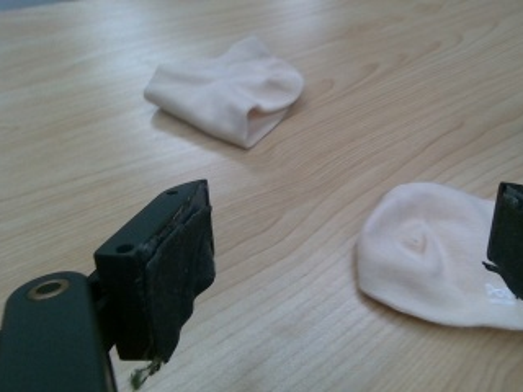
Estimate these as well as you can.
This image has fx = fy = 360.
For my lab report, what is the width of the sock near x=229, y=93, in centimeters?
7.7 centimeters.
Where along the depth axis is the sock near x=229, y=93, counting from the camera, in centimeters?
22.6 centimeters.
